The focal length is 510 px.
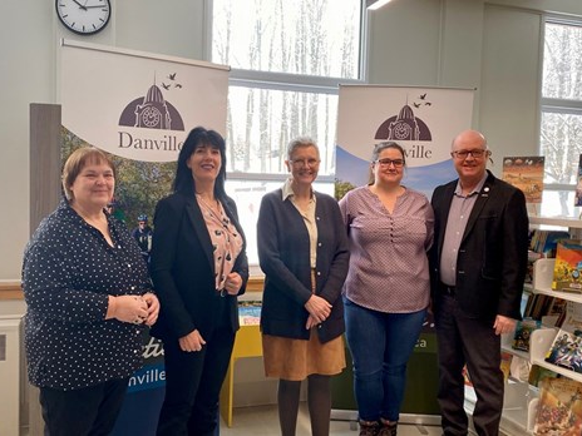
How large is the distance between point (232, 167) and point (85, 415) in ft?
7.50

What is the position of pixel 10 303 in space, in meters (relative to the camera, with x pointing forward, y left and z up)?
(2.99, 1.67, -0.51)

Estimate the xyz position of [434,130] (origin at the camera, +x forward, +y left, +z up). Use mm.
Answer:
(3232, -899, 547)

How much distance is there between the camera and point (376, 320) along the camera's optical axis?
2.37 meters

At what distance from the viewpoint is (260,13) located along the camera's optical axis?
367 centimetres

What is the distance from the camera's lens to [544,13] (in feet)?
13.9

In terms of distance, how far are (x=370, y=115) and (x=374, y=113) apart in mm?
28

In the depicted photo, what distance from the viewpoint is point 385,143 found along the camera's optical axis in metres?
2.42

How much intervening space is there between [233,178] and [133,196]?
140 cm

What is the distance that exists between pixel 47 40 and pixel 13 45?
0.62 feet

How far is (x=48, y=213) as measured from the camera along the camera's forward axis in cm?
215

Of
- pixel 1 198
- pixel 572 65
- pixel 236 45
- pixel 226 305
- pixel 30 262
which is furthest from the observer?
pixel 572 65

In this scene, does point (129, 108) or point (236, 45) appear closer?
point (129, 108)

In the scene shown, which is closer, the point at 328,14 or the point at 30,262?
the point at 30,262

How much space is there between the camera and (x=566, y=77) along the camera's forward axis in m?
4.49

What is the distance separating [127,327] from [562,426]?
224 cm

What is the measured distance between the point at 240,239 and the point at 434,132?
5.57 ft

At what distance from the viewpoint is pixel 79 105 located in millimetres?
2150

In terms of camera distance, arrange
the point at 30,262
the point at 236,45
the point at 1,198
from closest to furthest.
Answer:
the point at 30,262
the point at 1,198
the point at 236,45

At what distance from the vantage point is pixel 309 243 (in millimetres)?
2193

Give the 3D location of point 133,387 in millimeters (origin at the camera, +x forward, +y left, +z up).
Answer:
(2348, 731, -789)

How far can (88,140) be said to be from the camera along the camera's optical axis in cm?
218
